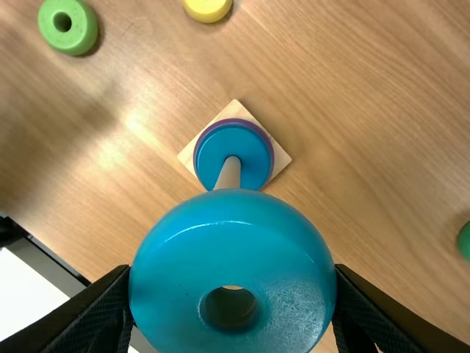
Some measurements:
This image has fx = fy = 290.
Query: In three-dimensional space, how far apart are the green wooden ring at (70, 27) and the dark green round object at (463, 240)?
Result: 0.47 metres
